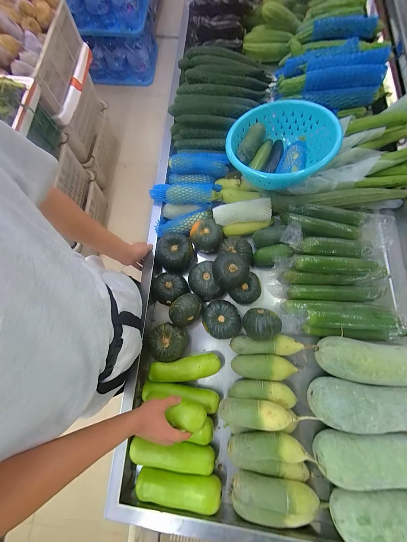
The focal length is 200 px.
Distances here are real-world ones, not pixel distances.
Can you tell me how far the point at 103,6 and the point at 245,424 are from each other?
247.2 cm

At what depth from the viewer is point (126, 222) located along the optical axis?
1737 millimetres

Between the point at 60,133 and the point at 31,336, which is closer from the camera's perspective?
the point at 31,336

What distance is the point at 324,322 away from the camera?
0.539 m

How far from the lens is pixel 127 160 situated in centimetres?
169.2

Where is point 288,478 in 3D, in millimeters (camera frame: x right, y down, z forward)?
(200, 487, 471)

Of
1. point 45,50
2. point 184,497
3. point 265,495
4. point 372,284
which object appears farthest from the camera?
point 45,50

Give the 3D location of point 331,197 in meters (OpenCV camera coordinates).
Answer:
(0.399, -0.231, 0.630)

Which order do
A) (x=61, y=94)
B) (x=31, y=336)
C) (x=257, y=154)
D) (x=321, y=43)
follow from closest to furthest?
(x=31, y=336) < (x=257, y=154) < (x=321, y=43) < (x=61, y=94)

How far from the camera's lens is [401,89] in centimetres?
78.7

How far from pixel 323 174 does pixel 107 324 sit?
774mm

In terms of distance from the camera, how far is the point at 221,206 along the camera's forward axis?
664 millimetres

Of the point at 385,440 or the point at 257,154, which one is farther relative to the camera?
the point at 257,154

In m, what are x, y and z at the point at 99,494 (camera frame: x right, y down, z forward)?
(-0.597, 1.282, 1.151)

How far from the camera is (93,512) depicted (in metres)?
1.135

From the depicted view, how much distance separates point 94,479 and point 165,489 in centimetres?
109.4

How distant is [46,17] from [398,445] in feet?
6.530

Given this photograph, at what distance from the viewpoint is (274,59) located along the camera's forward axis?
91.3 cm

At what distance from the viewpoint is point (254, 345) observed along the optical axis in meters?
0.572

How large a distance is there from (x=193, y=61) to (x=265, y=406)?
1231mm

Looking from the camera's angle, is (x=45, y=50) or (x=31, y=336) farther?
(x=45, y=50)

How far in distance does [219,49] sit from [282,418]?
1235 mm

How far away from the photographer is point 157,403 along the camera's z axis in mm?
474
